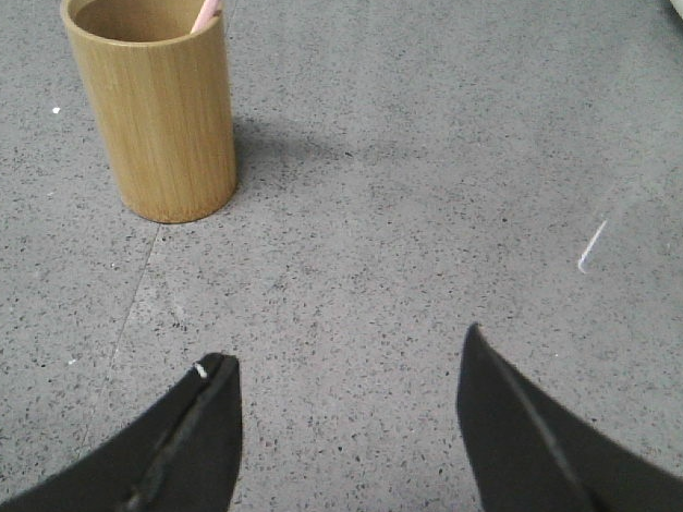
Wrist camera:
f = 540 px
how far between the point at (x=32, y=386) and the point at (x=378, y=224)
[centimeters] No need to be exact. approximately 23 cm
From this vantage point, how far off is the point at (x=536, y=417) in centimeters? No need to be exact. approximately 8 cm
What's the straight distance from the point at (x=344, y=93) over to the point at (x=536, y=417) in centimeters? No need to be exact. approximately 42 cm
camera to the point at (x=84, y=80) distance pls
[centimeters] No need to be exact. approximately 29 cm
